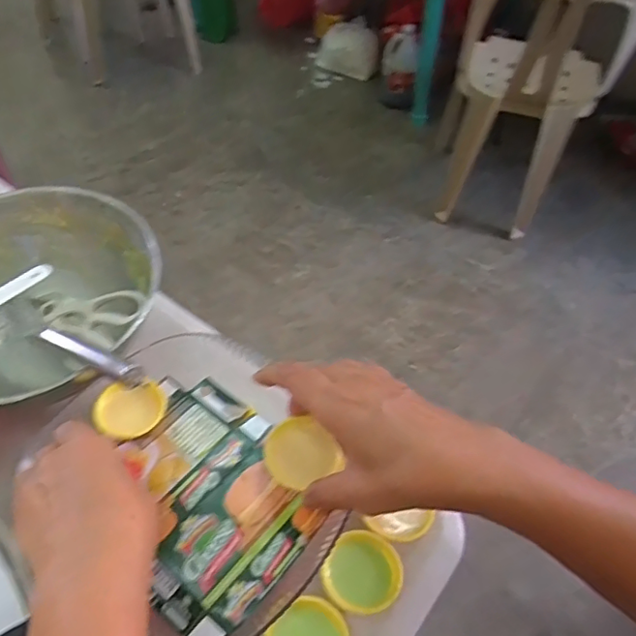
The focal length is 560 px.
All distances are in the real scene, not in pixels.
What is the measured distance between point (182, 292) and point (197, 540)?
1.156m

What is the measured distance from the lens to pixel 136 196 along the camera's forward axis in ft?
5.938

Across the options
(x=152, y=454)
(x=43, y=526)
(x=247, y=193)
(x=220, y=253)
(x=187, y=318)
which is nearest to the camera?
(x=43, y=526)

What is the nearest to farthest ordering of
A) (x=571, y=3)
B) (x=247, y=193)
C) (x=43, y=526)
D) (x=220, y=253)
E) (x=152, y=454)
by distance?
1. (x=43, y=526)
2. (x=152, y=454)
3. (x=571, y=3)
4. (x=220, y=253)
5. (x=247, y=193)

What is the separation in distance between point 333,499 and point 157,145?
6.298ft

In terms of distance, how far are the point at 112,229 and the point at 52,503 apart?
12.65 inches

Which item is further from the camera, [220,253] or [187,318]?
[220,253]

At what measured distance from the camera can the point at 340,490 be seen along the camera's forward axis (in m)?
0.343

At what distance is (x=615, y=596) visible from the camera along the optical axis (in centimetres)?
33.7

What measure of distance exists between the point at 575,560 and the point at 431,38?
2.023 m

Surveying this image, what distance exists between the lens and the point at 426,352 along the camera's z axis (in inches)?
58.45

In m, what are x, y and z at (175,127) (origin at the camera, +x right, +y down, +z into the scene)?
(-0.509, -0.679, 1.983)

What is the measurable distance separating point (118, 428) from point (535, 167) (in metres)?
1.589

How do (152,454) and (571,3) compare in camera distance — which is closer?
(152,454)

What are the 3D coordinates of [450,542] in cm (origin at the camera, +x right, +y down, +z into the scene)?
(10.2, 17.4, 43.7)

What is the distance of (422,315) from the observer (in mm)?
1674

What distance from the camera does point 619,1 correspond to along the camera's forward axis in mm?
1298

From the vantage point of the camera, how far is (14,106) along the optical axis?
1760mm

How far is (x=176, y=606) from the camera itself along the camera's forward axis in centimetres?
37.5

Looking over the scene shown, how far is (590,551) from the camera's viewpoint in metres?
0.322

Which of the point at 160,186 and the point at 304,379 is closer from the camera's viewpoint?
the point at 304,379

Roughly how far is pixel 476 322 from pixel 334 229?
0.519 m

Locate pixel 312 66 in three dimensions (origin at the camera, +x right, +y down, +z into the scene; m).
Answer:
(-0.030, -1.111, 2.510)
